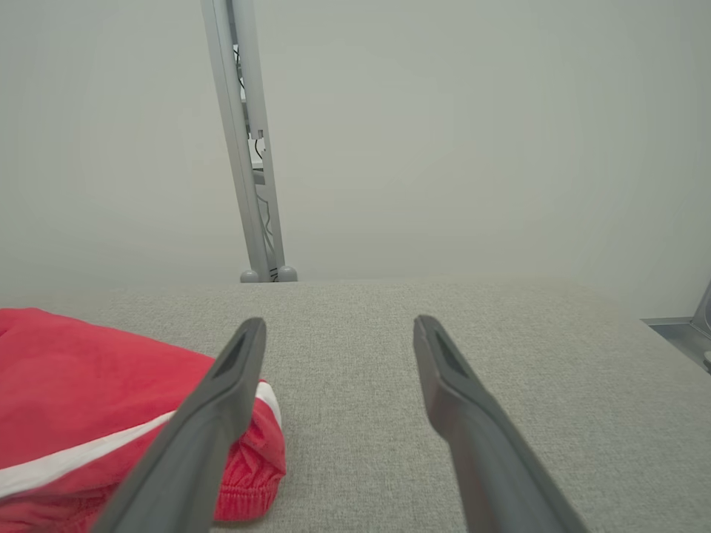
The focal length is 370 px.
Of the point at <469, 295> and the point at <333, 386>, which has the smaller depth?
The point at <333, 386> is the nearer one.
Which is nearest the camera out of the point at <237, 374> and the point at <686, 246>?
Should be the point at <237, 374>.
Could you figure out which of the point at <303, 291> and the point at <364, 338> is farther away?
Probably the point at <303, 291>.
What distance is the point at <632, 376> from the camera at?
The camera is 27.5 centimeters from the point at <632, 376>.
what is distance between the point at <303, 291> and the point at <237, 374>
Around 31.8 centimeters.
